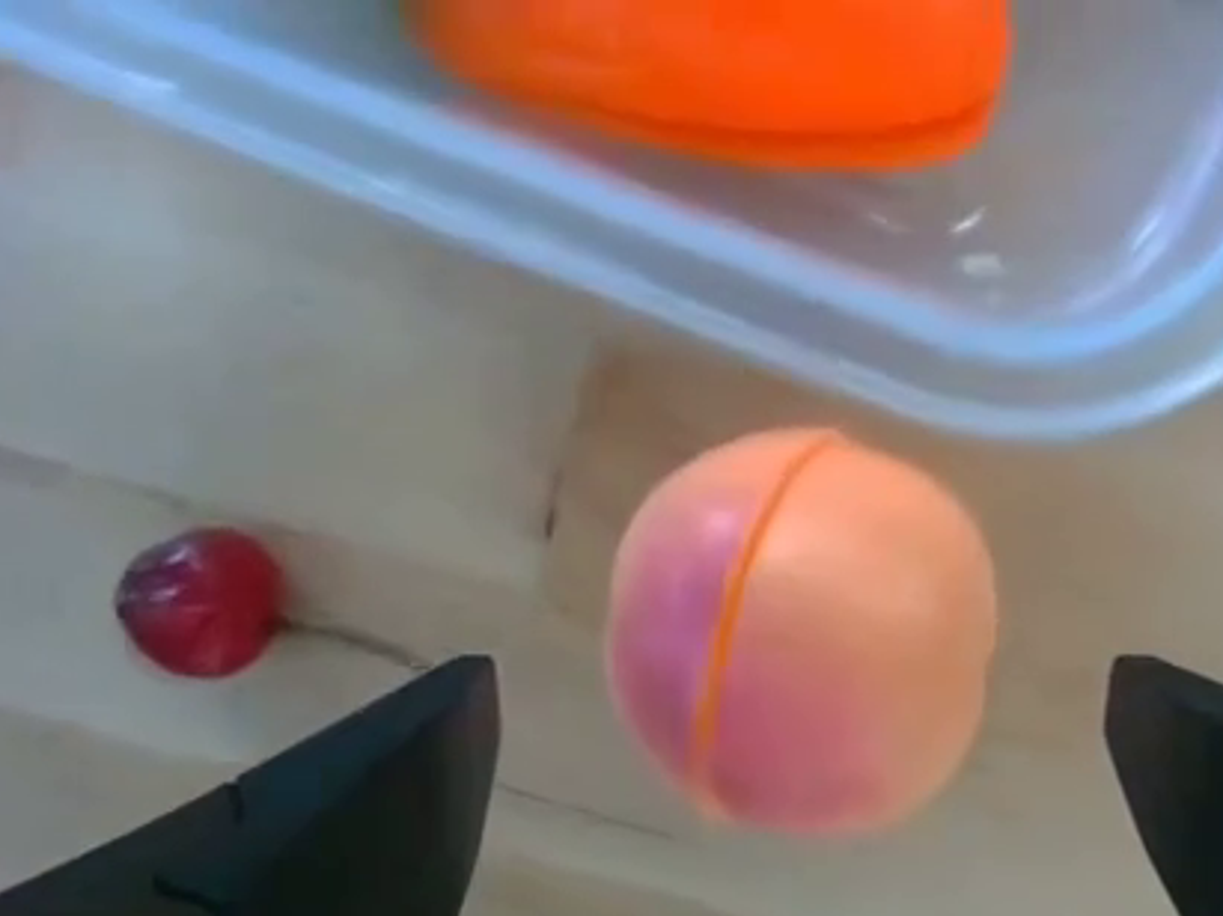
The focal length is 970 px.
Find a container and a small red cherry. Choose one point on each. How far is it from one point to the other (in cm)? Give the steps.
Container: pixel (1025, 292), depth: about 14.0 cm
Small red cherry: pixel (203, 590), depth: about 14.4 cm
Difference in the image plane: about 12.9 cm
Depth difference = 14.4 - 14.0 = 0.4 cm
Straight-line distance = sqrt(difference in the image plane^2 + depth difference^2) = sqrt(12.9^2 + 0.4^2) = 12.9 cm
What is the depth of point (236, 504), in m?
0.16
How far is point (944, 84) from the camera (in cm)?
11.4
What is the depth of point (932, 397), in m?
0.14
